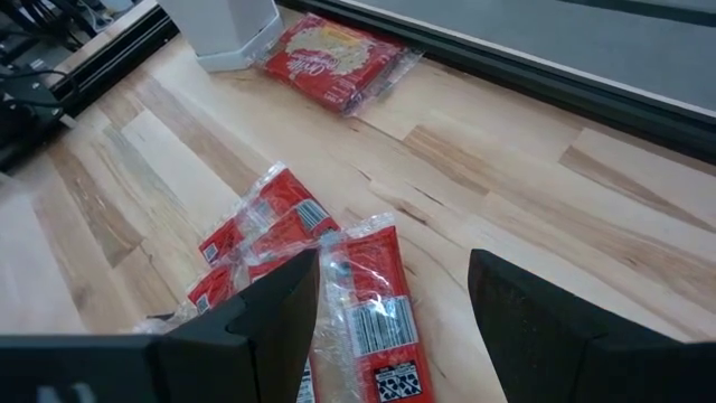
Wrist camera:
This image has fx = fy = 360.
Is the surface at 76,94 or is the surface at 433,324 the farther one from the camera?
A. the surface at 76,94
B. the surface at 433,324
A.
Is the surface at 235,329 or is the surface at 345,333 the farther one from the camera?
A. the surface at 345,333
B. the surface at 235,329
A.
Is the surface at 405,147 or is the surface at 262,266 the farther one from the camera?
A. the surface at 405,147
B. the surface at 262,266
A.
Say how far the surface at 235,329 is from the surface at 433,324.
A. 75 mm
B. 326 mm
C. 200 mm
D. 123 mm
C.
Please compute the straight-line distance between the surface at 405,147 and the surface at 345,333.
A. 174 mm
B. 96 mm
A.
